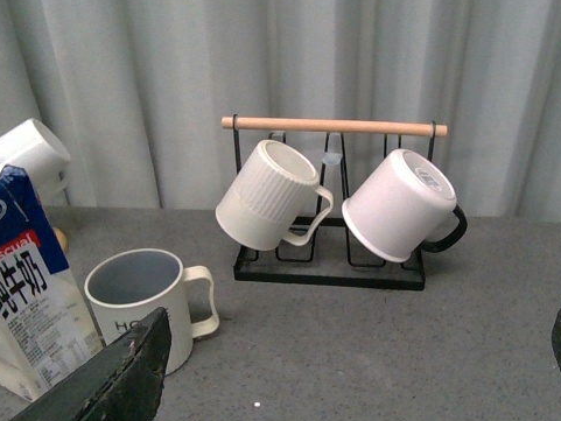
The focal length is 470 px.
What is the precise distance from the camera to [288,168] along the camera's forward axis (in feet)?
1.573

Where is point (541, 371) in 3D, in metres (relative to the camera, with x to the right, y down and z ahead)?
(0.248, 0.153, 0.420)

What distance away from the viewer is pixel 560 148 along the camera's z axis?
642 mm

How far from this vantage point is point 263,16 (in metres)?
0.585

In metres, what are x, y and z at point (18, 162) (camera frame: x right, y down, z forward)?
(-0.289, -0.053, 0.533)

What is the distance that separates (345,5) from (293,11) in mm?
65

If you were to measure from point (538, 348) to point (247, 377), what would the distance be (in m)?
0.289

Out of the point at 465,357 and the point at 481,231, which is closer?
the point at 465,357

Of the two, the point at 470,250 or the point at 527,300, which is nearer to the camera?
the point at 527,300

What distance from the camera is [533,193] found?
688 mm

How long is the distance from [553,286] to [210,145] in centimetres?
48.2

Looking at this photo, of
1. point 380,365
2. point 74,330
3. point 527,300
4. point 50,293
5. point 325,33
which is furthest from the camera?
point 325,33

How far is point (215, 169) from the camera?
26.98 inches

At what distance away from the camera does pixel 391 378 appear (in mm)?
423

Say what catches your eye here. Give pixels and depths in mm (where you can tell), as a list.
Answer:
- milk [14,286]: 336 mm
- cup [145,299]

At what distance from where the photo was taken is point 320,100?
0.614 m

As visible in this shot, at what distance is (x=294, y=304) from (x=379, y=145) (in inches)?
8.42

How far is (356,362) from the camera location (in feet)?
1.449
